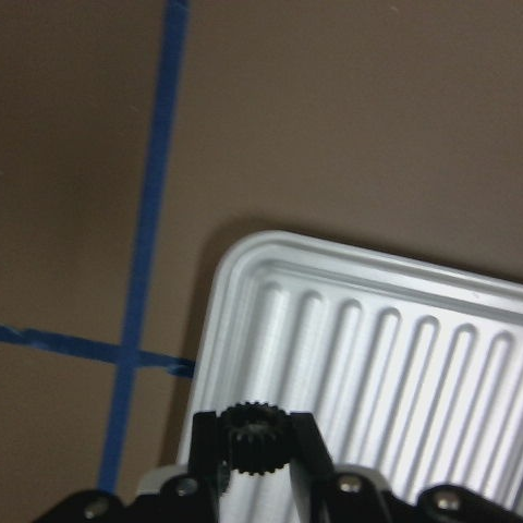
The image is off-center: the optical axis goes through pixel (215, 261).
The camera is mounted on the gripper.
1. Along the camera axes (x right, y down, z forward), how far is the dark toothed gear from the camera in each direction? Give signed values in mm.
(11, 48, 146)
